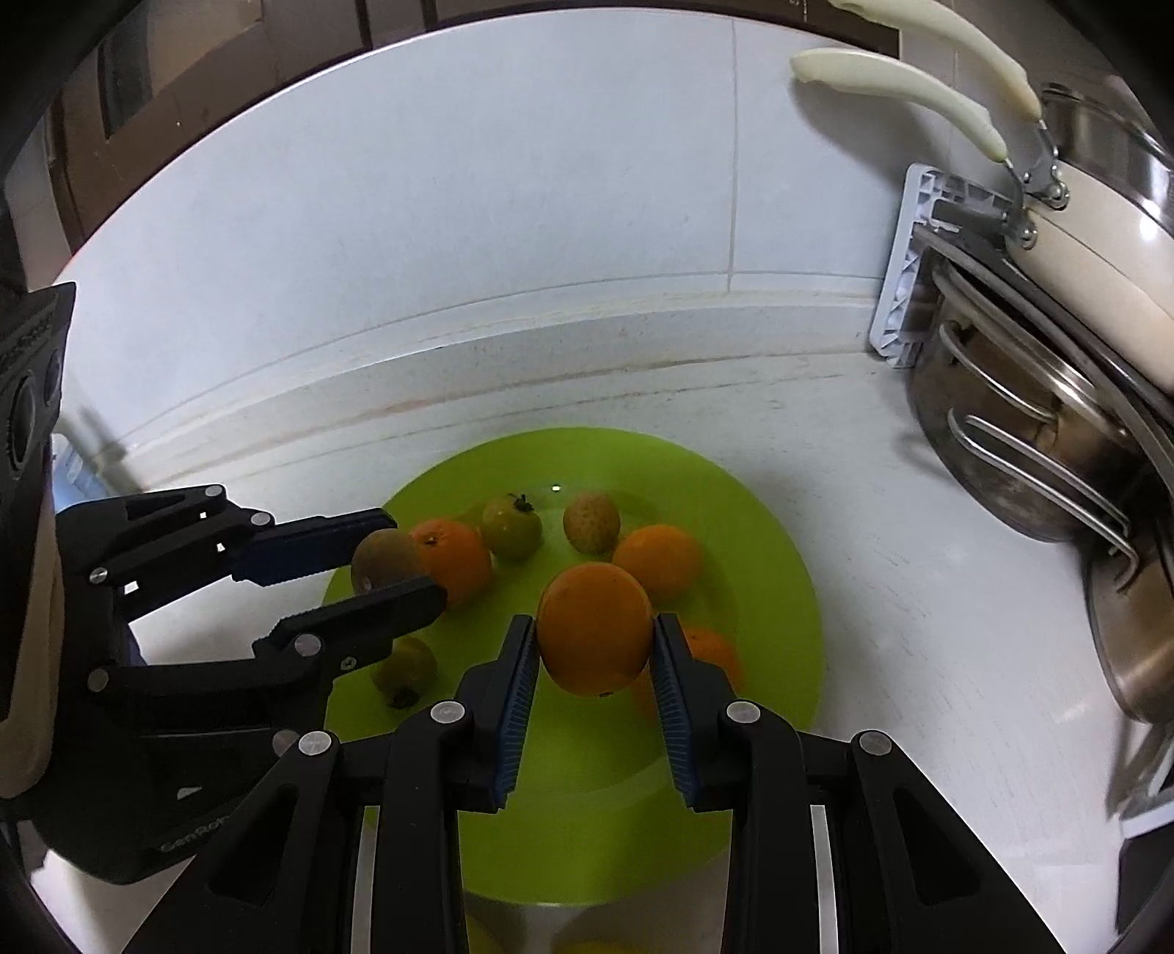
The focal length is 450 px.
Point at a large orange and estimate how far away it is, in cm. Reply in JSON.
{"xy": [593, 621], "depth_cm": 10.6}
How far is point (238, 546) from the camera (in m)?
0.108
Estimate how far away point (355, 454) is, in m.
0.279
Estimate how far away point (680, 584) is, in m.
0.175
